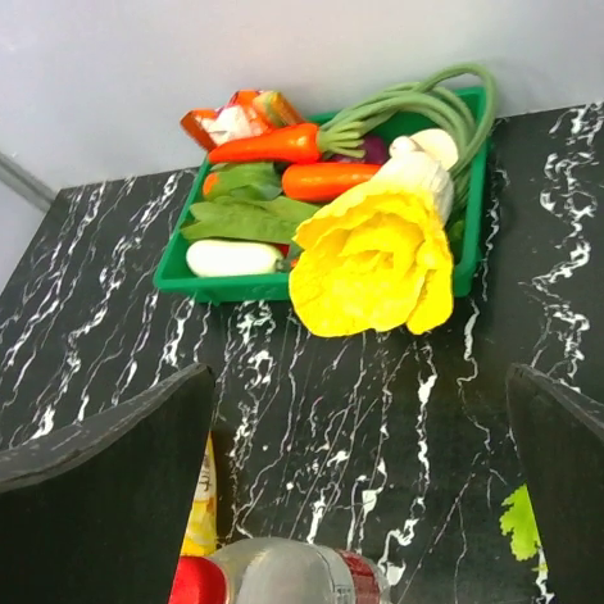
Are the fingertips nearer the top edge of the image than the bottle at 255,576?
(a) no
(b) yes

b

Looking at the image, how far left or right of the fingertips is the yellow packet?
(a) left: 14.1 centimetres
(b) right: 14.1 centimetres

a

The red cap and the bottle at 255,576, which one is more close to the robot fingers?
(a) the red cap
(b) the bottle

a

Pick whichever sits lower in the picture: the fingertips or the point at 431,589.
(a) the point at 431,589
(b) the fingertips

a

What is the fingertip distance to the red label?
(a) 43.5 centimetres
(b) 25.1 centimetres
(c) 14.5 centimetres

b

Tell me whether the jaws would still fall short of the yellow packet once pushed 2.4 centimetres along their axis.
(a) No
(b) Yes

b

